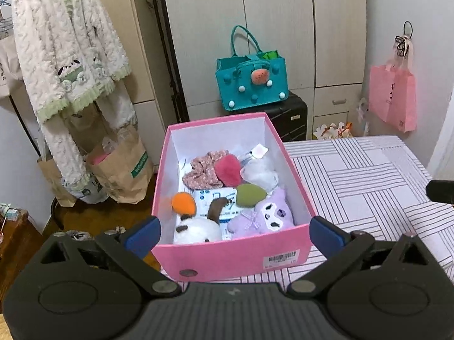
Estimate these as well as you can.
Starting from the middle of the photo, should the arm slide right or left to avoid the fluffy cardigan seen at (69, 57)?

right

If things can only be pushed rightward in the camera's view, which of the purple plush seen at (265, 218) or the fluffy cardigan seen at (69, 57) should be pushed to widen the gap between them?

the purple plush

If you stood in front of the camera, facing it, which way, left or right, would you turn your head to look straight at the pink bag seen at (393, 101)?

left

